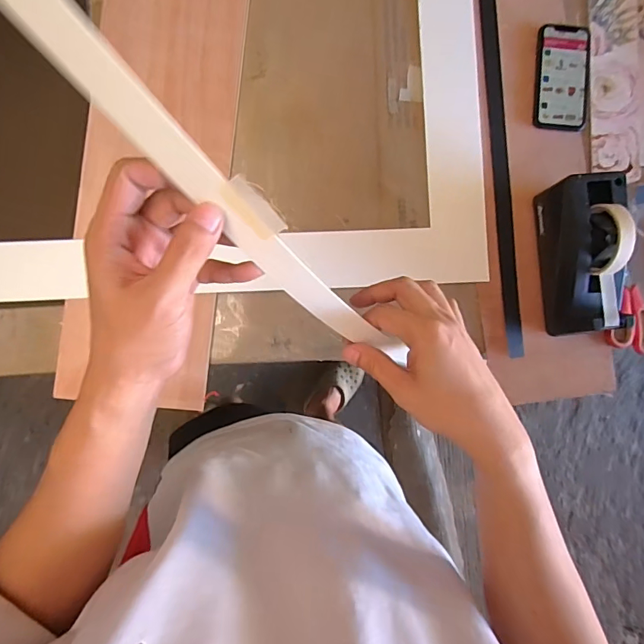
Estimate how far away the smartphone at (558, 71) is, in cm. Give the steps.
Edges: (564, 24), (558, 130)
True size parallel to the image plane ≈ 15.3 cm
Size in pixels = √((564 - 558)² + (130 - 24)²) = 106 px
Focal length ≈ 450 px
Depth = focal length · true size / size in pixels = 450 · 15.3 / 106 = 65.0 cm
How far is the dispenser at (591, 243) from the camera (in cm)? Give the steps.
Edges: (579, 174), (594, 331)
True size parallel to the image plane ≈ 20.6 cm
Size in pixels = √((594 - 579)² + (331 - 174)²) = 158 px
Depth = focal length · true size / size in pixels = 450 · 20.6 / 158 = 58.7 cm
